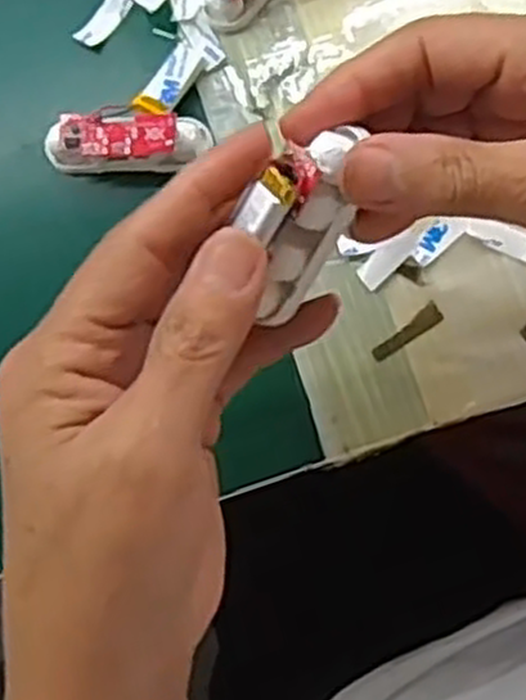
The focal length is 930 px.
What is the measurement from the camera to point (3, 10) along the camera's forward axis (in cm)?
38.6

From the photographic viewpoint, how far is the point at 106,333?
0.800ft

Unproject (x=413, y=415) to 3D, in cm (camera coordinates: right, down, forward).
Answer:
(5.6, 2.3, 34.5)

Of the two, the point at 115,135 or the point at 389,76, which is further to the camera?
the point at 115,135

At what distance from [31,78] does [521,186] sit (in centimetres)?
23.3

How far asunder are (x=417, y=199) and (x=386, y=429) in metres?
0.130

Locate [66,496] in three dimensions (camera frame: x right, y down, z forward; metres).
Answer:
(-0.045, 0.032, 0.229)

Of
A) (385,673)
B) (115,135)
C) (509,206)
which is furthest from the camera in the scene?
(385,673)

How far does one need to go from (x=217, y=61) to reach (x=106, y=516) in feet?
0.673

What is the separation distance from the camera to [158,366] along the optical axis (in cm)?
23.2

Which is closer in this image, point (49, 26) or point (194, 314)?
point (194, 314)

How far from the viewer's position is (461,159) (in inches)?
9.10

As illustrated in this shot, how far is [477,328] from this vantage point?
1.123 ft

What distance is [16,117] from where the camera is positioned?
14.85 inches

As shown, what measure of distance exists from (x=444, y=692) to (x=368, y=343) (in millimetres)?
162

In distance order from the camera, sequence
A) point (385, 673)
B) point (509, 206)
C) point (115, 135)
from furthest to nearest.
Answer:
point (385, 673) → point (115, 135) → point (509, 206)

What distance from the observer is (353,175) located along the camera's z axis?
23.5 cm

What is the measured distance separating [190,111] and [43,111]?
61 mm

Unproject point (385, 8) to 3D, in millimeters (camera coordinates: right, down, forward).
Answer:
(48, -137, 354)

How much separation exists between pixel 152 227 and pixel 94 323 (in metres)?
0.028

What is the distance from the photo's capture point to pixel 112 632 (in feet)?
0.765

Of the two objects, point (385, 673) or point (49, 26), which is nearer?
point (49, 26)

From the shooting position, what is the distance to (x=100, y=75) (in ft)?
1.231
